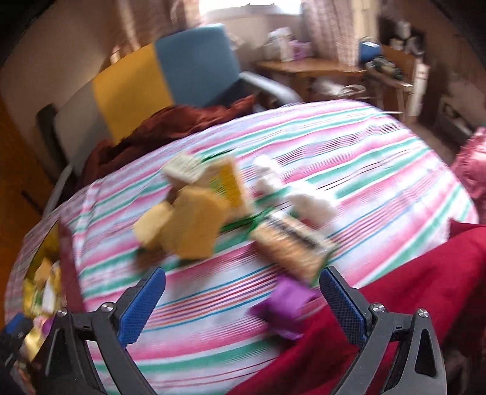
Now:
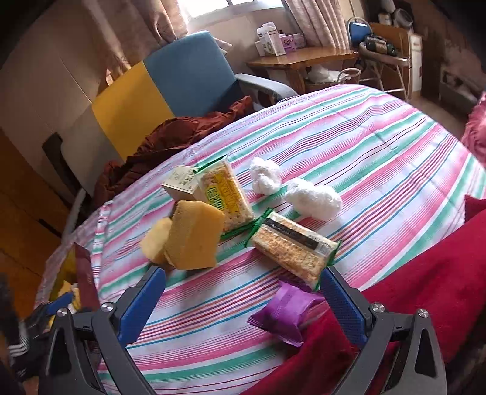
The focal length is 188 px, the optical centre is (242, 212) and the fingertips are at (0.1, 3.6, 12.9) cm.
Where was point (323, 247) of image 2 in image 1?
[320, 248]
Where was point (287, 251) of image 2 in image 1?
[287, 248]
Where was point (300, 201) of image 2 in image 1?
[300, 203]
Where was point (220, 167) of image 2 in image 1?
[225, 160]
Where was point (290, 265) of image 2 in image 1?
[288, 261]
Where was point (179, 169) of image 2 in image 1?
[181, 157]
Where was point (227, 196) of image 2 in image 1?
[230, 189]
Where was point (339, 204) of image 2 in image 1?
[335, 211]
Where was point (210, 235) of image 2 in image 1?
[211, 226]
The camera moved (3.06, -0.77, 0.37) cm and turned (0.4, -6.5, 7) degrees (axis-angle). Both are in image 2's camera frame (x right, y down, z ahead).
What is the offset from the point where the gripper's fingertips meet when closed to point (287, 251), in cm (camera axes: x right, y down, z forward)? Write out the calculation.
Same point in image 1: (287, 248)
Lens distortion: small
Without the rotation = (287, 248) rotated by (-0.4, 6.5, -7) degrees = (315, 243)
Shift in x = 315 - 287 = 28 px
Pixels from centre = 315 - 242 = 73 px
Depth = (focal length * move right - pixels from centre * move ahead) / shift = (188 * 3.06 - 73 * 0.37) / 28 = (575.28 - 27.01) / 28 = 548.27 / 28 = 19.6 cm
Right of the camera: about 4.9 cm
Down from the camera: about 4.1 cm
Offset = (right, down, depth) - fingertips = (4.9, 4.1, 19.6) - (0.1, 3.6, 12.9) = (4.8, 0.5, 6.7) cm
Between the fingers? no
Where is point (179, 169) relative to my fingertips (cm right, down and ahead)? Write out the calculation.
Same point in image 1: (181, 157)
Lens distortion: small
Without the rotation = (181, 157) rotated by (-0.4, 6.5, -7) degrees = (198, 166)
Shift in x = 198 - 179 = 19 px
Pixels from centre = 198 - 242 = -44 px
Depth = (focal length * move right - pixels from centre * move ahead) / shift = (188 * 3.06 - (-44) * 0.37) / 19 = (575.28 - (-16.28)) / 19 = 591.56 / 19 = 31.1 cm
Right of the camera: about -11.0 cm
Down from the camera: about -7.6 cm
Offset = (right, down, depth) - fingertips = (-11.0, -7.6, 31.1) - (0.1, 3.6, 12.9) = (-11.1, -11.2, 18.2) cm
Between the fingers? no
